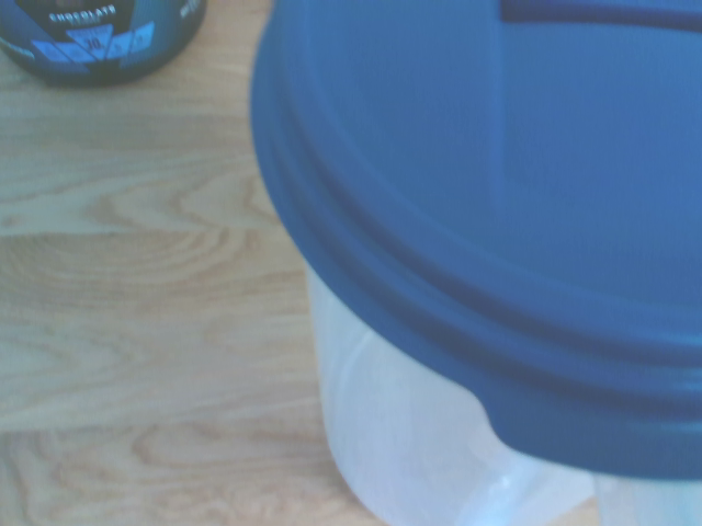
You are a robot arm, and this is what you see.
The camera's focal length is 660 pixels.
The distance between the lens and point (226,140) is 354mm.
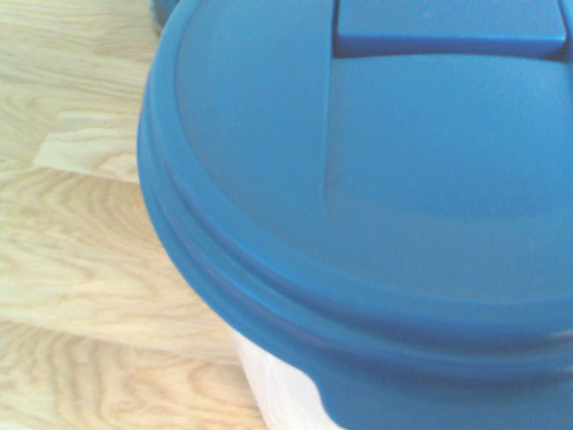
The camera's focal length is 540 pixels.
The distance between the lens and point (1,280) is 293mm.
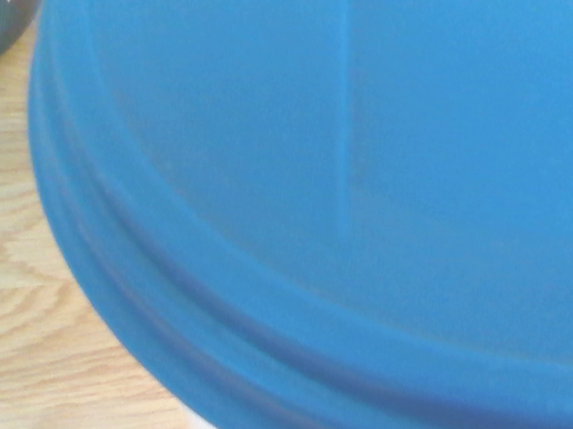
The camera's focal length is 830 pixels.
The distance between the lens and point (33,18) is 369mm.
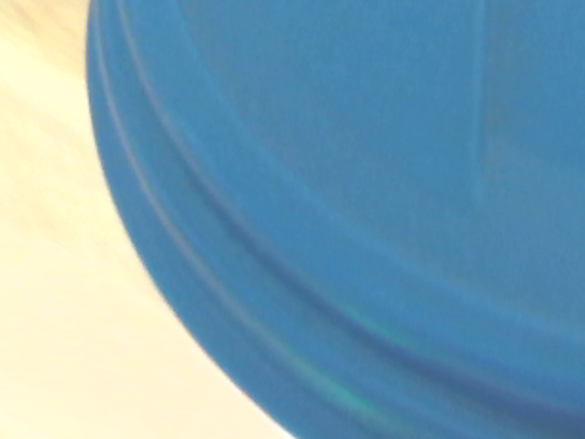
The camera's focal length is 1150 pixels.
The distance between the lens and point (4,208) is 380mm.
